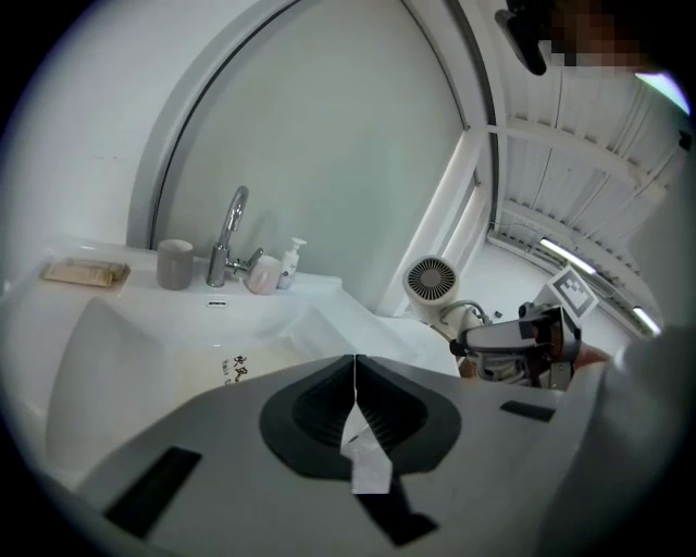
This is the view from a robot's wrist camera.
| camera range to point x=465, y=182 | 124.7cm |
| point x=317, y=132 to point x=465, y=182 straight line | 146.5cm |
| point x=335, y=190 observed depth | 69.4cm |
